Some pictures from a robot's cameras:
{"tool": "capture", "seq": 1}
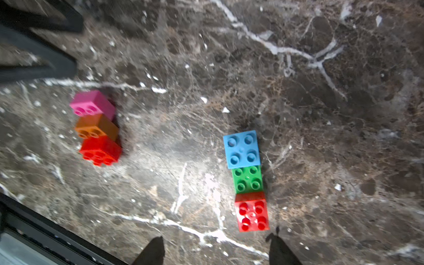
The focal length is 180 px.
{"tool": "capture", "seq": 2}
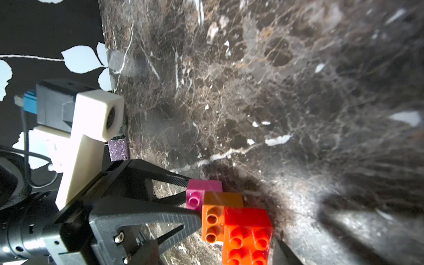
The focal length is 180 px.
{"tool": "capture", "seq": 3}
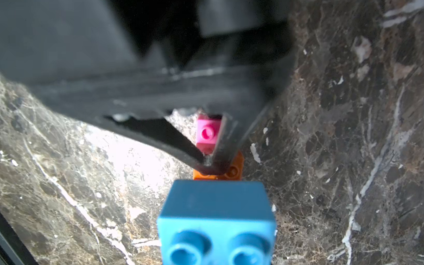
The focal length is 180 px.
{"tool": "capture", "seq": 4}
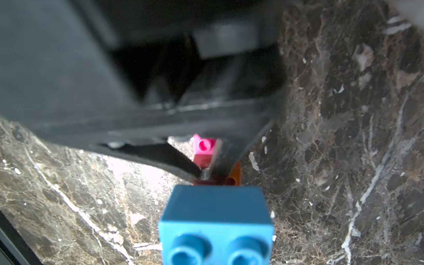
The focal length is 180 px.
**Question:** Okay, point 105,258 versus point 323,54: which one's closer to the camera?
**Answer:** point 323,54

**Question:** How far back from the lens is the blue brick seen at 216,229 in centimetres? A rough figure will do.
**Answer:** 5

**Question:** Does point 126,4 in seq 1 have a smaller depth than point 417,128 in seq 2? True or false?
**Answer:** false

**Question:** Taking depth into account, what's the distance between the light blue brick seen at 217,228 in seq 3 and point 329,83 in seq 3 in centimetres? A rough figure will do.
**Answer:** 14

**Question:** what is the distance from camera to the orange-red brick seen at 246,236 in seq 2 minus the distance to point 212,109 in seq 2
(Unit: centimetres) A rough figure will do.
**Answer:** -6

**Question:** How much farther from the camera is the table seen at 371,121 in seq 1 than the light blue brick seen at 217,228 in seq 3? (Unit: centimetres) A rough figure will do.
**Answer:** 14

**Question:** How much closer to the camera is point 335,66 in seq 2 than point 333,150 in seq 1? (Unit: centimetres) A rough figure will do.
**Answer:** 10

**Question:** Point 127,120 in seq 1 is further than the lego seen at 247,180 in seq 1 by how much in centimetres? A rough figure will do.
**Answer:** 4

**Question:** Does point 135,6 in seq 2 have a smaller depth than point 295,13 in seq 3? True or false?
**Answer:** false

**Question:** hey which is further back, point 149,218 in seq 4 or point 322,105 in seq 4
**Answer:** point 149,218 in seq 4

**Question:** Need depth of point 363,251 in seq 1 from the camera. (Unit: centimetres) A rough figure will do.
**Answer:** 19

